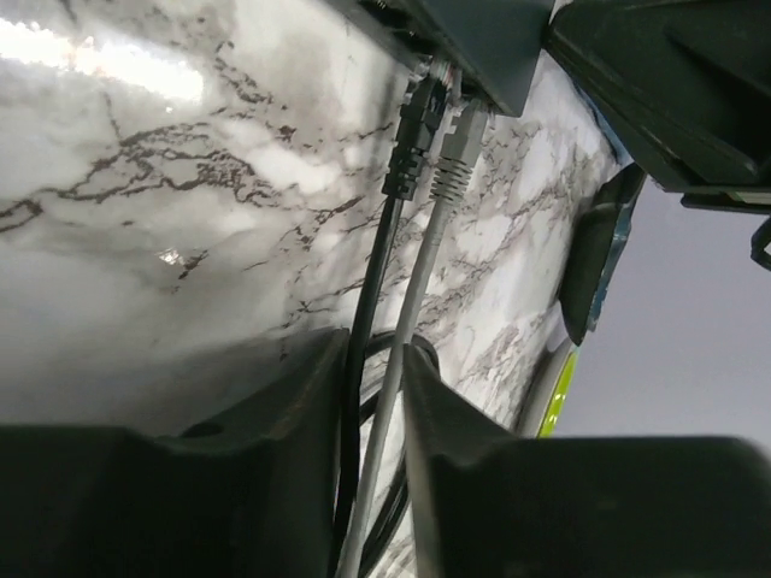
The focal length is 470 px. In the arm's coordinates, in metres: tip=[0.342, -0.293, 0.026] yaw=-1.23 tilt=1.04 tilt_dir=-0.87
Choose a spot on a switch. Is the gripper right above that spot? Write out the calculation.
Switch: at (482, 42)
Spot straight below the gripper: (346, 345)
Offset right in the image ≈ 0.031 m
Offset up in the image ≈ 0.085 m
Image right, in the arm's axes = (cos(yaw), sin(yaw)) = (cos(-1.23), sin(-1.23)) = (0.334, -0.942)
Image up, in the arm's axes = (-sin(yaw), cos(yaw)) = (0.942, 0.334)
Move = offset right · image right + offset up · image up = 0.031 · (0.334, -0.942) + 0.085 · (0.942, 0.334) = (0.090, -0.001) m
Goal = tip + move = (0.342, -0.293) + (0.090, -0.001) = (0.432, -0.294) m
Distance to move = √(0.090² + (-0.001)²) = 0.090 m
Lined up (within 0.02 m)? 0.090 ≥ 0.02, so no
